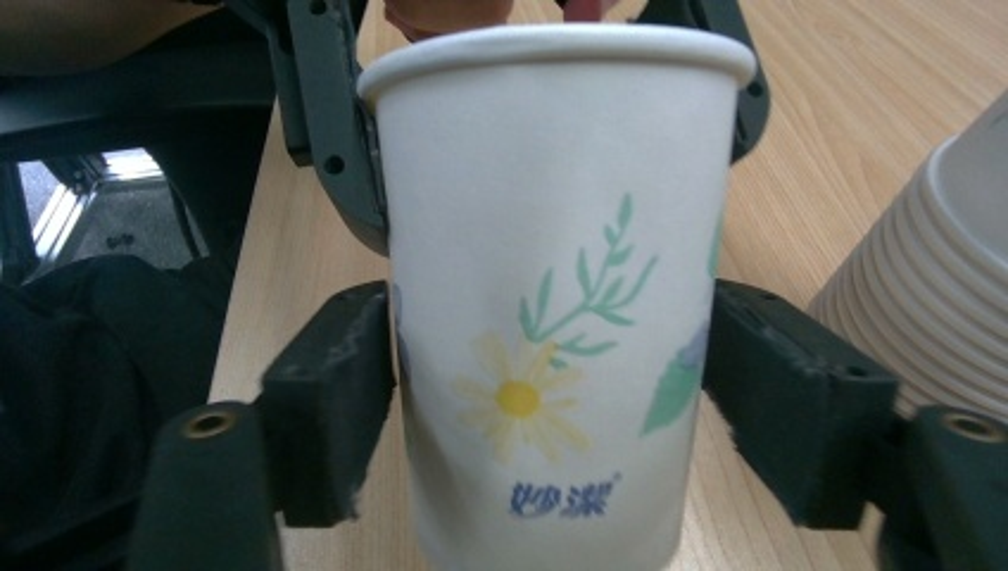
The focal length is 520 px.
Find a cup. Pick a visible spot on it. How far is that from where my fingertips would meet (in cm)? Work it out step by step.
Where the fingertips would meet: pixel (543, 315), depth: about 11.2 cm
Cup: pixel (555, 124), depth: about 6.2 cm
Ahead = object depth - fingertip depth = 6.2 - 11.2 = -5.0 cm
Right of the fingertips: about -0.3 cm
Down from the fingertips: about -2.6 cm
Total distance = sqrt(ahead^2 + right^2 + down^2) = sqrt((-5.0)^2 + (-0.3)^2 + (-2.6)^2) = 5.6 cm
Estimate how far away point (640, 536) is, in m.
0.079
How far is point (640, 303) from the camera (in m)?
0.069
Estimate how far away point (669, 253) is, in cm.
7.0
